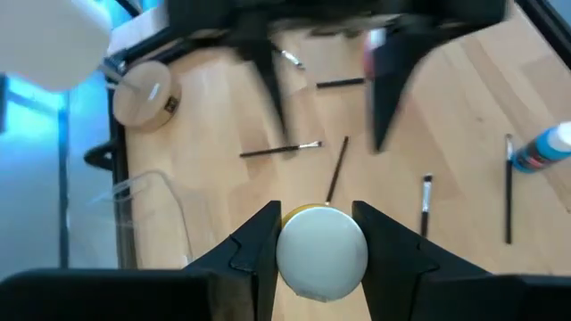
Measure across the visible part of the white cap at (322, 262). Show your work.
Actual size ≈ 2.7 cm
Endpoints: (322, 207), (322, 300)
Size in the image = 300 - 207 = 93 px
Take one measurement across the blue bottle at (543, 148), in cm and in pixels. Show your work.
Actual size ≈ 3.1 cm
Endpoints: (538, 136), (551, 163)
Size in the image = √((551 - 538)² + (163 - 136)²) = 30 px
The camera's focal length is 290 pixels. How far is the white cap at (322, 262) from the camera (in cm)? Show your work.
Depth = focal length × actual size / size in the image = 290 × 2.7 / 93 = 8.4 cm
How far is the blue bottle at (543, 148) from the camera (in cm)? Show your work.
Depth = focal length × actual size / size in the image = 290 × 3.1 / 30 = 30.0 cm
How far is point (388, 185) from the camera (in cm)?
40.7
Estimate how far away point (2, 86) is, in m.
2.263
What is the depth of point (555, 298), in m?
0.035
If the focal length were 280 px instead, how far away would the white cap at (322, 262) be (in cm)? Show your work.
Depth = focal length × actual size / size in the image = 280 × 2.7 / 93 = 8.1 cm
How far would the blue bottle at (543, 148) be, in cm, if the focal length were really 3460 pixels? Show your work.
Depth = focal length × actual size / size in the image = 3460 × 3.1 / 30 = 357.5 cm
